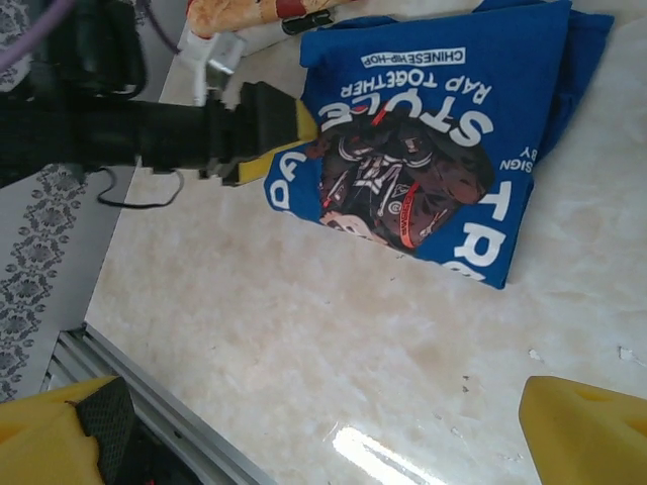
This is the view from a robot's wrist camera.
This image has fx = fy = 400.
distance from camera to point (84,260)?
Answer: 67.3 centimetres.
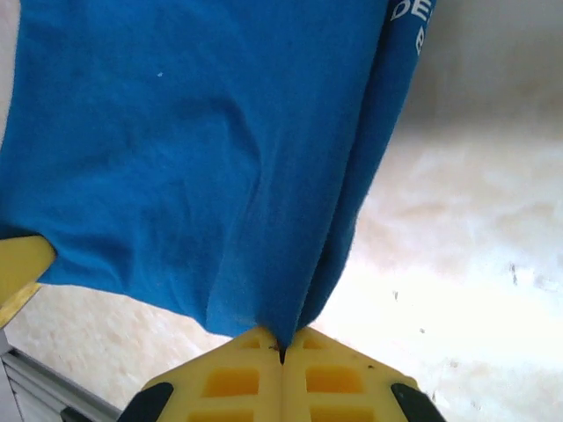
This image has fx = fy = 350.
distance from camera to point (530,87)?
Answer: 12.1 centimetres.
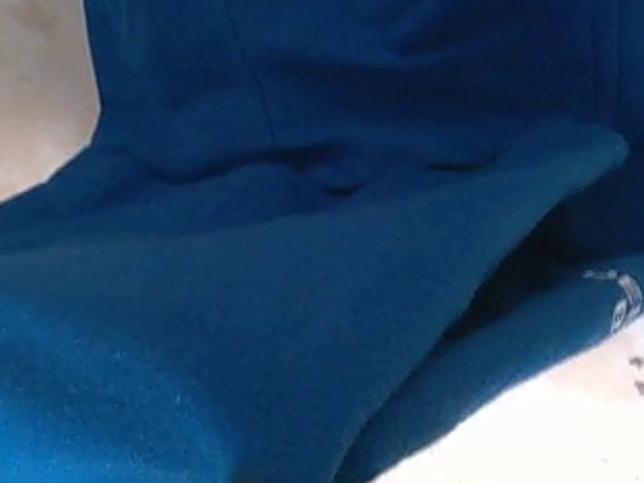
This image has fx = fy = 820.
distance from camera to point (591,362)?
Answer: 26.9 centimetres.
